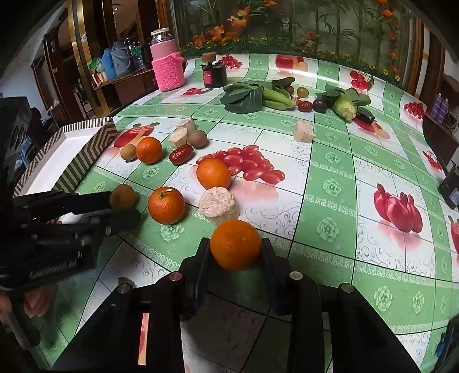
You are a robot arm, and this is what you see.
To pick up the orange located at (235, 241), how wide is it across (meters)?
Close to 0.032 m.
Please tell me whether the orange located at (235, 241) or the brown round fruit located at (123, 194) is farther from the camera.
The brown round fruit is farther.
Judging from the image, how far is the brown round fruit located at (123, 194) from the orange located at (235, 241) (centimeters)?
I'd say 11.9 cm.
